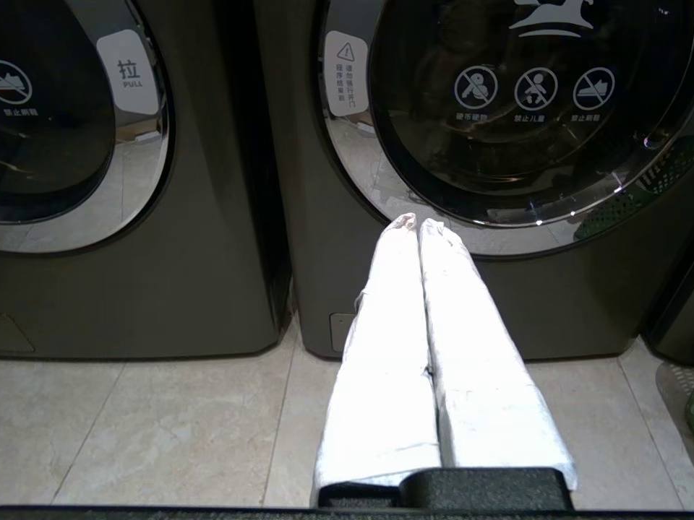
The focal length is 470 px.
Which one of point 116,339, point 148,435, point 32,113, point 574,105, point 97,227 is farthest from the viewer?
point 116,339

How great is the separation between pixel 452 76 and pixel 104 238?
567 millimetres

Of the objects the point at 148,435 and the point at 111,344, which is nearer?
the point at 148,435

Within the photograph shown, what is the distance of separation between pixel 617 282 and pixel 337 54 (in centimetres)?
59.5

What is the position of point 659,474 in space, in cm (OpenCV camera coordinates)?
(52.1, 35.9, 75.5)

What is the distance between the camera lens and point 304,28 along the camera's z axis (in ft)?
1.783

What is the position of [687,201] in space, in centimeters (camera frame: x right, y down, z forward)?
(50.4, -8.8, 67.3)

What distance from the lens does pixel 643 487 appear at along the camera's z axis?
2.436 ft

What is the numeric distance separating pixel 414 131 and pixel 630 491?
2.211ft

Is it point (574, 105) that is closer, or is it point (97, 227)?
point (574, 105)

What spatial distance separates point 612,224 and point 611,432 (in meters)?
0.394

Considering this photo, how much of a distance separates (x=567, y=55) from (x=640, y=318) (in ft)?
1.782

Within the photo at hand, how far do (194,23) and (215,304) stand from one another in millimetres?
463

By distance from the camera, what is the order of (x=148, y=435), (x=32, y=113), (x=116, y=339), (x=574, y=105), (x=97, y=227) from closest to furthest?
(x=574, y=105) < (x=32, y=113) < (x=97, y=227) < (x=148, y=435) < (x=116, y=339)

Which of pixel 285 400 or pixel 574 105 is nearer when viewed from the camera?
pixel 574 105

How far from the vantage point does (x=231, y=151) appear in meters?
0.685

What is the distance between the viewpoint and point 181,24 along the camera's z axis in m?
0.563

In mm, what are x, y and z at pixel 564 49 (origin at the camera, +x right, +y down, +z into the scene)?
(259, -251, 549)

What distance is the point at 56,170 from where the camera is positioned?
69.7cm

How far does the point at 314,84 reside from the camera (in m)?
0.582

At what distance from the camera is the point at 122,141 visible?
0.649m

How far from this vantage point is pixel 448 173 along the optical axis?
26.11 inches

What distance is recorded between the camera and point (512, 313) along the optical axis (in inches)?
32.49
